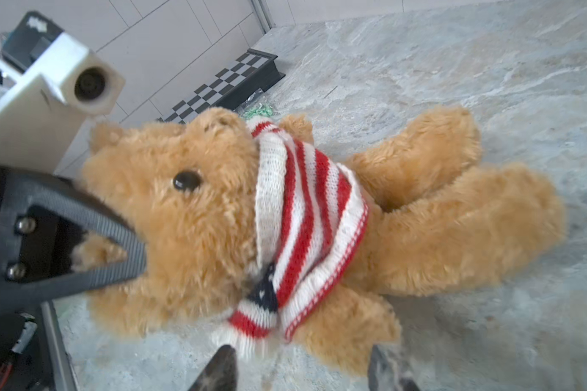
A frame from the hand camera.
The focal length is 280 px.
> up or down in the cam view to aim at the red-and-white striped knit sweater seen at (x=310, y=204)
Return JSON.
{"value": "up"}
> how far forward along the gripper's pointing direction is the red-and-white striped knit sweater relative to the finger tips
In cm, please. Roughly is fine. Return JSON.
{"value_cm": 7}
